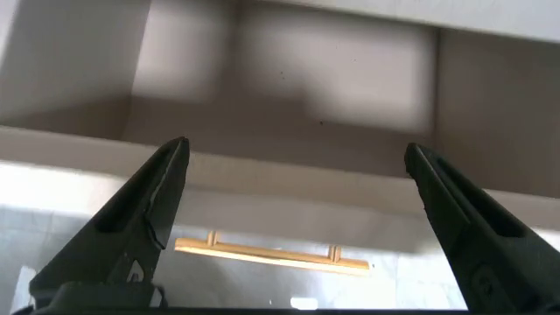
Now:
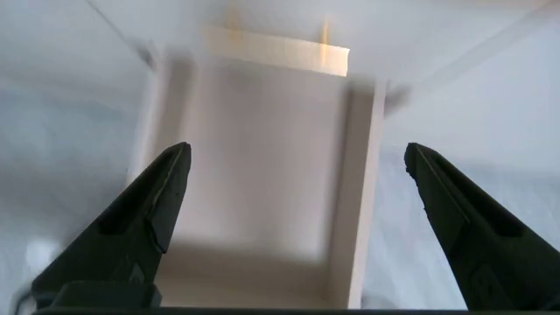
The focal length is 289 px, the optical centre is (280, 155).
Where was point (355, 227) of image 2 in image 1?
out of view
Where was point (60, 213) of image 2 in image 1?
out of view
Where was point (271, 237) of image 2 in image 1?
out of view
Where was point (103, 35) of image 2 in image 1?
out of view
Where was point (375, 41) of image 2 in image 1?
out of view
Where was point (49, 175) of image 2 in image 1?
out of view
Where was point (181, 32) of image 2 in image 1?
out of view
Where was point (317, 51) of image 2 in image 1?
out of view
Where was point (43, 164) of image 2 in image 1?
out of view
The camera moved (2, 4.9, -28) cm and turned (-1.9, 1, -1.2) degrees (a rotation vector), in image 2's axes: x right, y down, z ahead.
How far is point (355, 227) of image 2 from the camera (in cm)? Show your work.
Same point in image 1: out of view, so can't triangulate
Estimated depth ≈ 45.3 cm
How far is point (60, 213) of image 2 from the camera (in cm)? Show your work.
Same point in image 1: out of view, so can't triangulate
Estimated depth ≈ 85.8 cm
